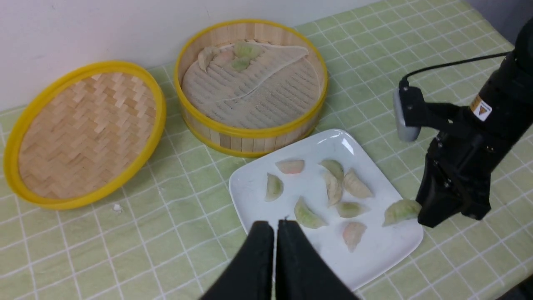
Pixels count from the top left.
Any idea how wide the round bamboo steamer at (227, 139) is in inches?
10.0
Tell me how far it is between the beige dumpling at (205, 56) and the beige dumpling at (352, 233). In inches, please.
15.5
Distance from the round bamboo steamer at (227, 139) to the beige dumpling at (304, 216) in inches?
6.6
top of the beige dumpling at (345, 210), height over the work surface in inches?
0.6
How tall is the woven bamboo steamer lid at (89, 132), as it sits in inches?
3.3
